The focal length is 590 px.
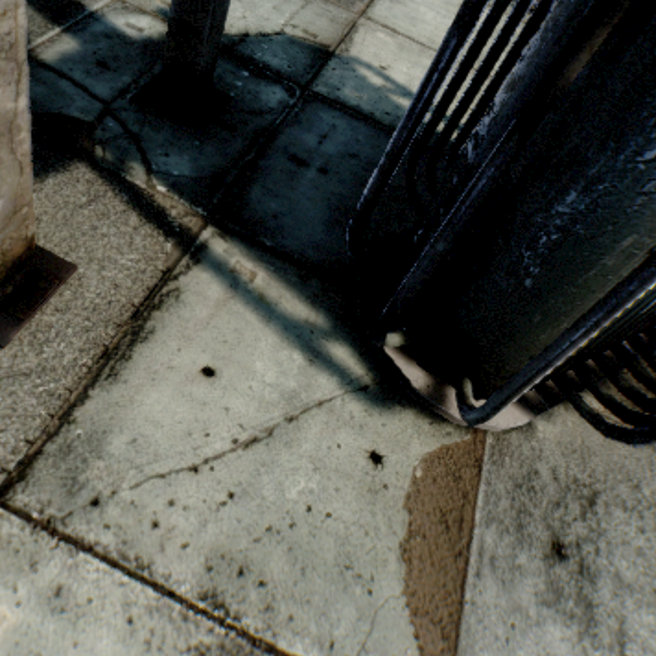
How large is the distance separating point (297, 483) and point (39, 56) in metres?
3.70

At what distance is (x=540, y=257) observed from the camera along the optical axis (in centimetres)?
268

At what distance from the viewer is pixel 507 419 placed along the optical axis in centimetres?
354

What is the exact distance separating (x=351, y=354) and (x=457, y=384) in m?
0.64

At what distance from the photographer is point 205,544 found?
282cm

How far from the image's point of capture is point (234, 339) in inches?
135

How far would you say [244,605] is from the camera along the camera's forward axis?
2.76 m

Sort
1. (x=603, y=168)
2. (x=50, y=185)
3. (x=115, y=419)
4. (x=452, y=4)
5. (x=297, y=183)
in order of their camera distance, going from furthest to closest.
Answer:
1. (x=452, y=4)
2. (x=297, y=183)
3. (x=50, y=185)
4. (x=115, y=419)
5. (x=603, y=168)

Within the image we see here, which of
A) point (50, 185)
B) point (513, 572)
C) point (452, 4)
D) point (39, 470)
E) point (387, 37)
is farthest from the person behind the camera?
point (452, 4)

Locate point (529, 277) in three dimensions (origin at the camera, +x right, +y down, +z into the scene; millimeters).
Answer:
(924, -256, 2784)

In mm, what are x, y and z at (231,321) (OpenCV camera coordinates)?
(-577, -60, 3489)

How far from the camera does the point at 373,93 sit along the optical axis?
5.39 m

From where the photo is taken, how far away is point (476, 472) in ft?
11.5

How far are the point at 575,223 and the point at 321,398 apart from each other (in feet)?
5.38

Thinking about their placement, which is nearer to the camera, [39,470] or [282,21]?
[39,470]

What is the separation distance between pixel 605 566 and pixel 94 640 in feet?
8.40

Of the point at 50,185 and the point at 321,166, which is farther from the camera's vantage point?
the point at 321,166

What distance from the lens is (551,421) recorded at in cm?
390

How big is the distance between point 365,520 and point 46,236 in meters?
2.37

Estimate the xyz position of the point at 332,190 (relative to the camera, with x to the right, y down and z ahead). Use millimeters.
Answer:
(31, -1073, 4422)

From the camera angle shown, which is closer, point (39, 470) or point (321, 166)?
point (39, 470)

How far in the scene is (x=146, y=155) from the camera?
3.98m

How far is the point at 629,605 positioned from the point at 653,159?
7.75 feet
